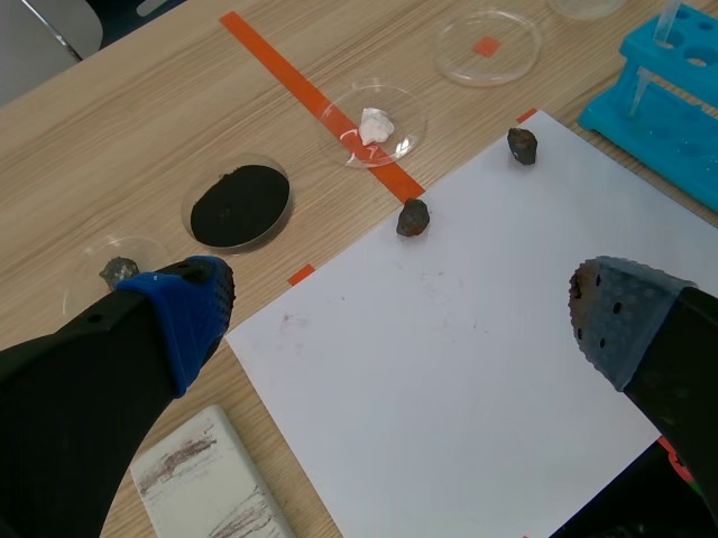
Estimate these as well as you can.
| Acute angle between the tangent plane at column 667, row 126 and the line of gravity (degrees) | 89° |
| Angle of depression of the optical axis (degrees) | 61° |
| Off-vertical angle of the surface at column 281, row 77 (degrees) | 90° |
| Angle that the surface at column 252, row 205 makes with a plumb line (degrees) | 88° |
